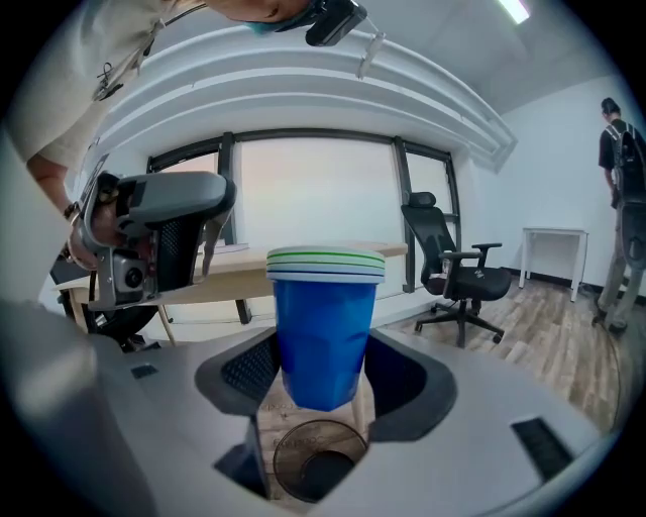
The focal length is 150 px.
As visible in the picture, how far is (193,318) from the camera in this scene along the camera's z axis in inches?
44.78

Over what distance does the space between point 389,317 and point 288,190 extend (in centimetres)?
137.8

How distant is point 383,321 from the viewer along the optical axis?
114.8cm

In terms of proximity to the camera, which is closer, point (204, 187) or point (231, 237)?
point (204, 187)

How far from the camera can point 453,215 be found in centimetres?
155.8

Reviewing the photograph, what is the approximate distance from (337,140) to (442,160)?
1.41 m

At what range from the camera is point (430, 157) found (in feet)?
4.72

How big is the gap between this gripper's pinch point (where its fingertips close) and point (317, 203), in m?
1.29

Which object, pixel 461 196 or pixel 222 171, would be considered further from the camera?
pixel 461 196

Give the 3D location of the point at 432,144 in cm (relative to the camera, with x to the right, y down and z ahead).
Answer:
(129.8, -130.2, 136.0)

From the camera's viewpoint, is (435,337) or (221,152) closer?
(435,337)

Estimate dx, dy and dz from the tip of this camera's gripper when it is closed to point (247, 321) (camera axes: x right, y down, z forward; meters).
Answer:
(-0.657, 0.541, 1.065)

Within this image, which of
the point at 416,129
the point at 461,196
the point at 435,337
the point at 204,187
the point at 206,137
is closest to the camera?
the point at 204,187

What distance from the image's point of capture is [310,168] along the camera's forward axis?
1.25m

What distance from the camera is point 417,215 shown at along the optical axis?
3.397 ft

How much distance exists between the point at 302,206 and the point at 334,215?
11.68 inches

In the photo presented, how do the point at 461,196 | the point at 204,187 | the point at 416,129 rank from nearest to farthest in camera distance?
the point at 204,187
the point at 416,129
the point at 461,196

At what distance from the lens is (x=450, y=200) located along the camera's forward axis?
62.64 inches

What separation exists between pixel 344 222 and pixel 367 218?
239mm

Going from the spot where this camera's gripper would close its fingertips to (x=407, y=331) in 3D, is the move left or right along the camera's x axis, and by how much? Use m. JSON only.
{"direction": "right", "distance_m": 0.644}

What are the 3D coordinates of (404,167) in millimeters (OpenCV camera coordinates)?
(823, -887, 1337)

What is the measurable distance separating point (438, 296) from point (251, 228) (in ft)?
6.20

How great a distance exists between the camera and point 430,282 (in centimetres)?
89.7

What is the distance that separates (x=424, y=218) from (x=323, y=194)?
864mm

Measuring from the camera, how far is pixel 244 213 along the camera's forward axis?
1.18m

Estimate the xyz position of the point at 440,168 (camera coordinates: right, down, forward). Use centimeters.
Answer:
(149.2, -109.3, 151.5)

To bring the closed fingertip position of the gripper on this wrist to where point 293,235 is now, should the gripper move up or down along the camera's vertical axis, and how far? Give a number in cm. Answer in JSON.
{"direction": "up", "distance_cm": 20.3}
